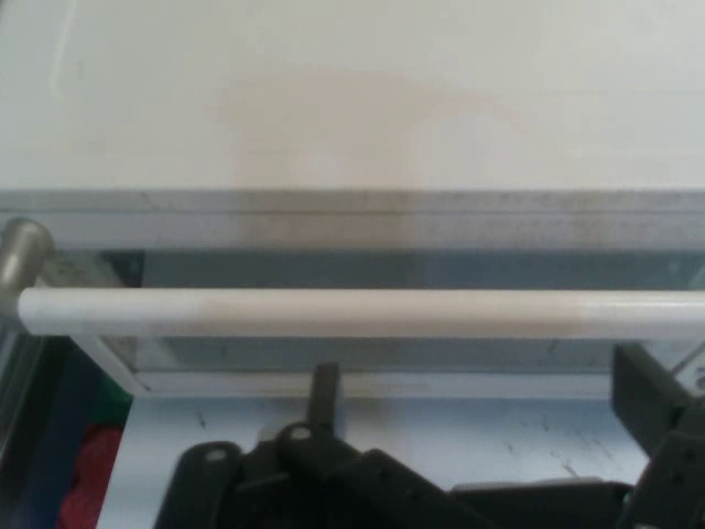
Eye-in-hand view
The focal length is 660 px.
1. Between the spot at pixel (67, 263) and the spot at pixel (21, 115), how far is it?
Options: 52 millimeters | 78 millimeters
78 millimeters
2. How distant is the spot at pixel (669, 135) from the spot at pixel (300, 41)?
Options: 375 millimeters | 181 millimeters
181 millimeters
3. distance camera the spot at pixel (161, 477)
Options: 2039 millimeters | 277 millimeters | 539 millimeters | 1048 millimeters
539 millimeters
4. distance camera the spot at pixel (300, 41)
Options: 337 millimeters | 164 millimeters
337 millimeters
